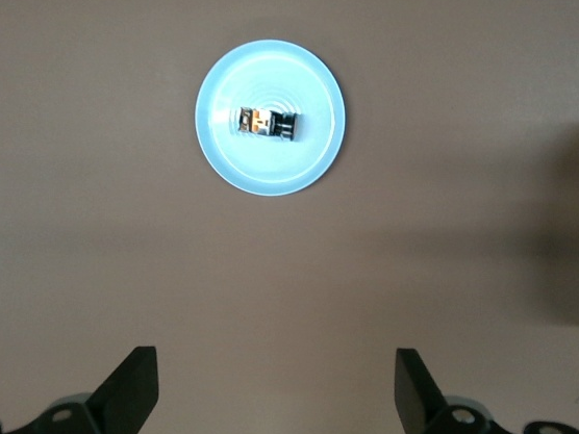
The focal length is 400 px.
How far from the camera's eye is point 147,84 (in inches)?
20.58

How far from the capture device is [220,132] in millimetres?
514

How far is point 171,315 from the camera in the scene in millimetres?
586

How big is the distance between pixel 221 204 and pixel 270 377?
0.260 metres

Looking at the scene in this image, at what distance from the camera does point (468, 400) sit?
545 millimetres

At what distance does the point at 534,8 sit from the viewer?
1.442 ft

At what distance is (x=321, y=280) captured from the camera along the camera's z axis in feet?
1.777

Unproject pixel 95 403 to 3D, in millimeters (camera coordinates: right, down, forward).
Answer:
(-56, 54, 117)

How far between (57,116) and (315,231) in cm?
37.9

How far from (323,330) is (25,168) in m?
0.474

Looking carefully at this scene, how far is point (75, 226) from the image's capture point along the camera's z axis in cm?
58.0

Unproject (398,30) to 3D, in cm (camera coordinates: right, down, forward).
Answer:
(12.7, -21.8, 46.6)

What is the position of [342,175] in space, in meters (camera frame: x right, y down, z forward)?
(0.067, -0.053, 0.510)

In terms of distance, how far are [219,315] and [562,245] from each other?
0.459 meters

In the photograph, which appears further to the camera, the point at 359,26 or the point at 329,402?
the point at 329,402

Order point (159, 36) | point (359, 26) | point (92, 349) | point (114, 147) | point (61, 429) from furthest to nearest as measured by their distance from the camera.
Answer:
point (92, 349)
point (114, 147)
point (159, 36)
point (359, 26)
point (61, 429)

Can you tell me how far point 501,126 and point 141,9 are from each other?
46.3 centimetres

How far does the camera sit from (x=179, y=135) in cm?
53.1

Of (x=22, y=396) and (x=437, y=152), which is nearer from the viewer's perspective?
(x=437, y=152)

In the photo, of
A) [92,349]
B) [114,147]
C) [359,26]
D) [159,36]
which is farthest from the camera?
[92,349]

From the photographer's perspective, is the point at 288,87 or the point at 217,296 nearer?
the point at 288,87

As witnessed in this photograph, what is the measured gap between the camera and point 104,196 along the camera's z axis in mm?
563

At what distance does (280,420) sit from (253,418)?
0.041 m
